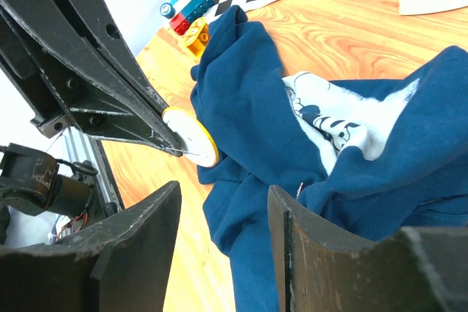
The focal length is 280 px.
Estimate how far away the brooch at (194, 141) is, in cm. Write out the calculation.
Physical span ~ 4.2 cm
Edges: (171, 107), (211, 166)
Span in pixels = sqrt((211 - 171)**2 + (166 - 107)**2) = 71 px
Distance from the camera = focal length * physical span / span in pixels = 280 * 4.2 / 71 = 16.6 cm
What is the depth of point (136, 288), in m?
0.084
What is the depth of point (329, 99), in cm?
29.4
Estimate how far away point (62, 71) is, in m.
0.166
